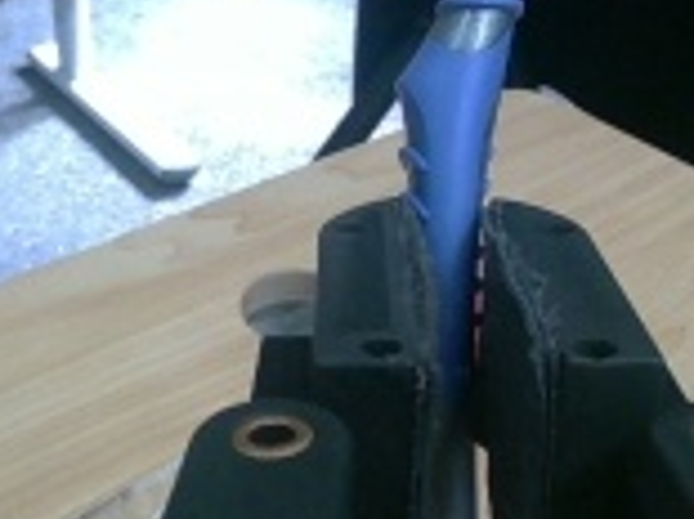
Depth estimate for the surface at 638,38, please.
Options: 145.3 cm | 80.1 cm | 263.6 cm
145.3 cm
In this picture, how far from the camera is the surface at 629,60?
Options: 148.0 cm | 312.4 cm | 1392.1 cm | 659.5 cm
148.0 cm
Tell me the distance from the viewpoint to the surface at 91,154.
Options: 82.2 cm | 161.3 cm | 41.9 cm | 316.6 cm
161.3 cm
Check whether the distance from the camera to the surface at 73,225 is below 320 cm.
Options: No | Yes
Yes
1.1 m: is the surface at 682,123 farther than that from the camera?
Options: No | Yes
Yes
